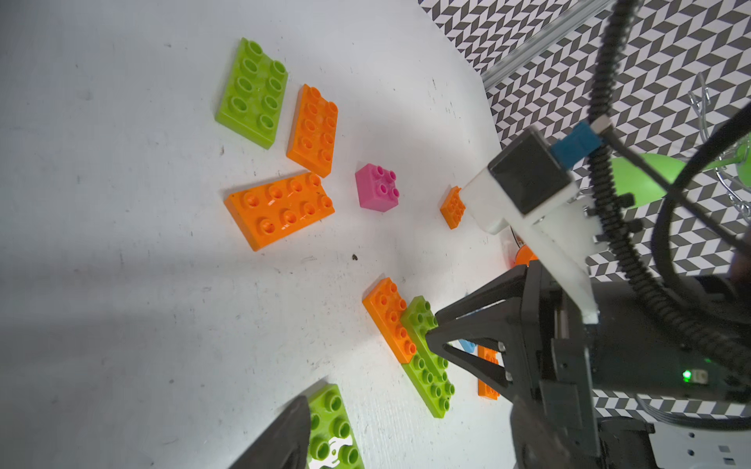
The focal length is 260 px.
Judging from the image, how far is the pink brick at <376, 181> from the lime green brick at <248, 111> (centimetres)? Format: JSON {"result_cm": 10.5}
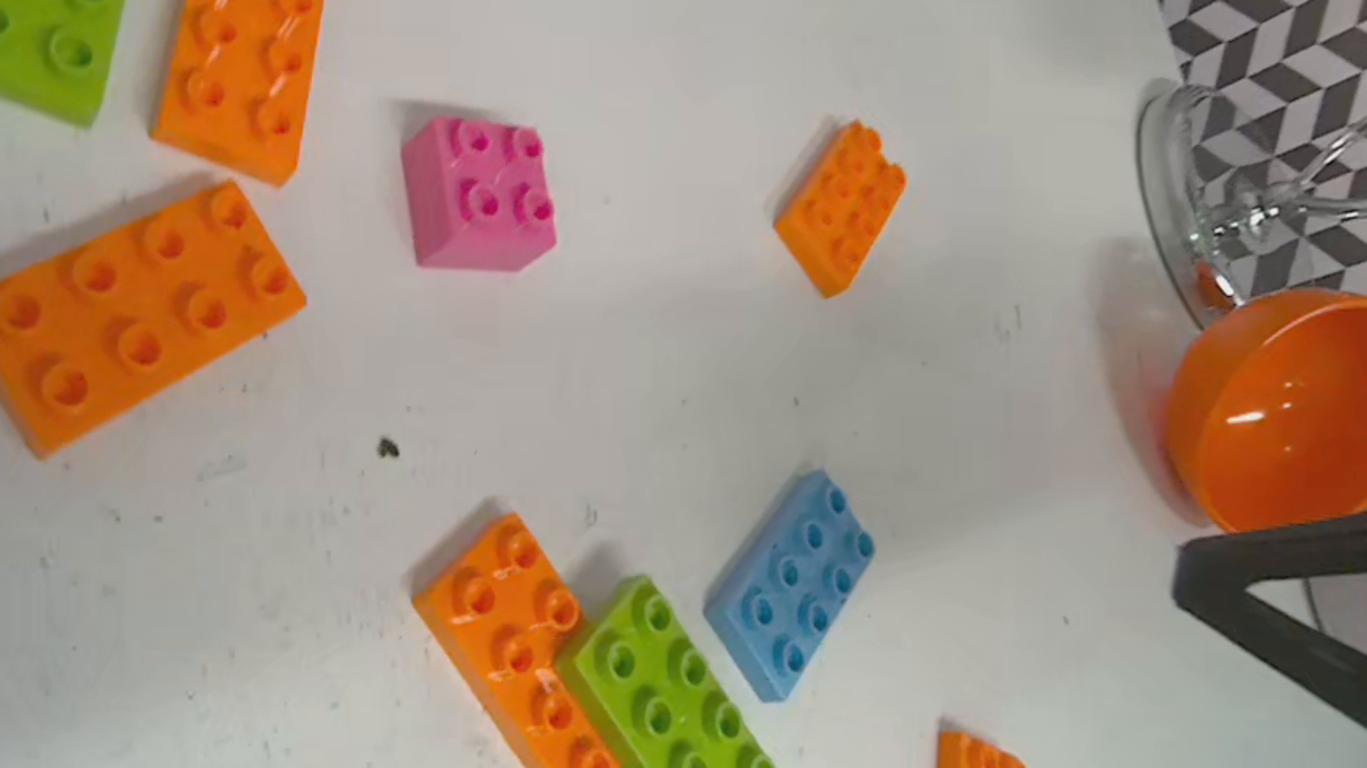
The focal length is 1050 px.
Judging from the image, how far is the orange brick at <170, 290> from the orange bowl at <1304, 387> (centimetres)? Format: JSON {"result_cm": 47.9}
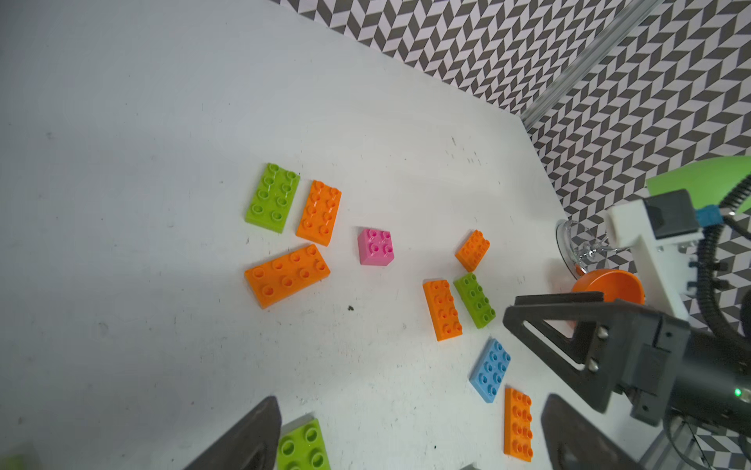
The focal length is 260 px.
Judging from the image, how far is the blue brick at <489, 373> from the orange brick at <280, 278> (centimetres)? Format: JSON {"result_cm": 24.0}
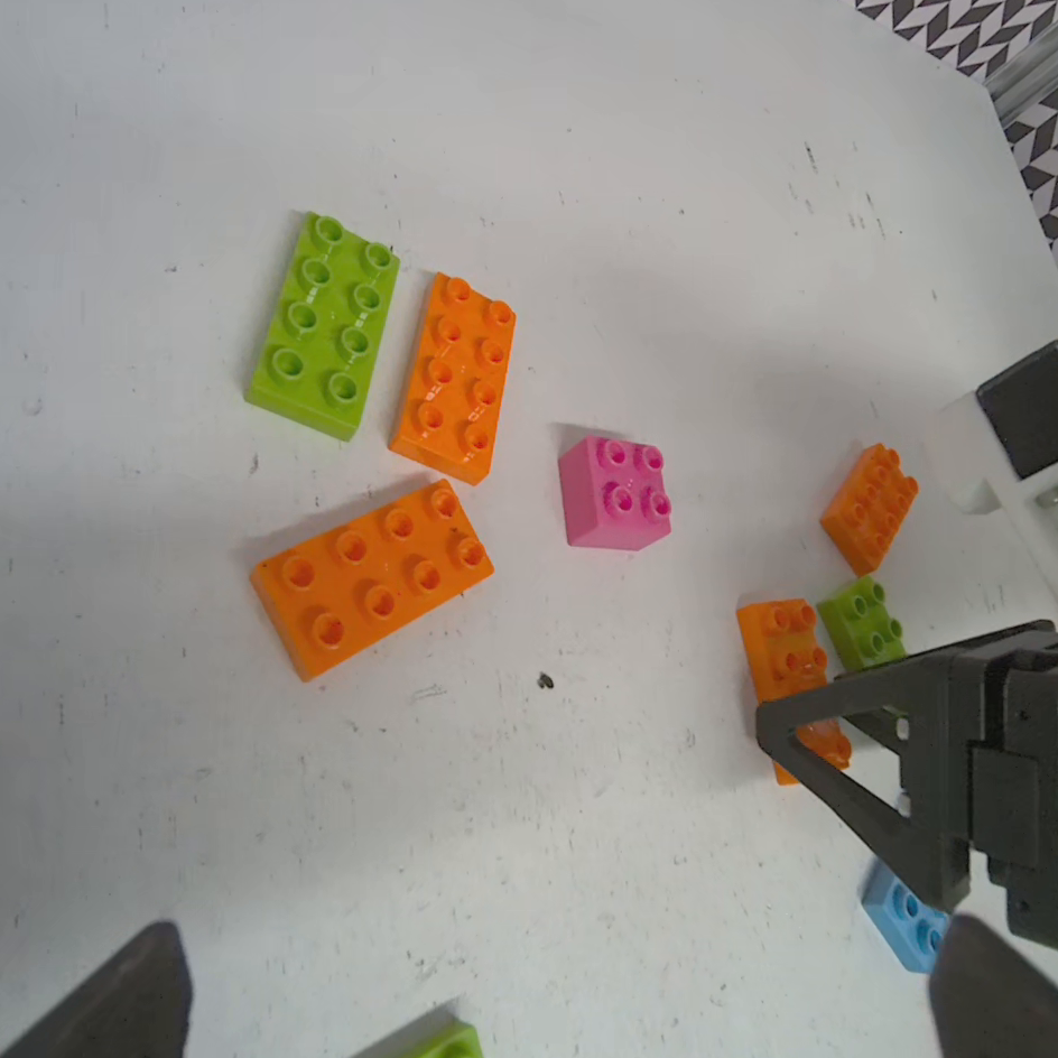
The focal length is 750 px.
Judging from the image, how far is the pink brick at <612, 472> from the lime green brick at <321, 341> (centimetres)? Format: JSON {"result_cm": 10.3}
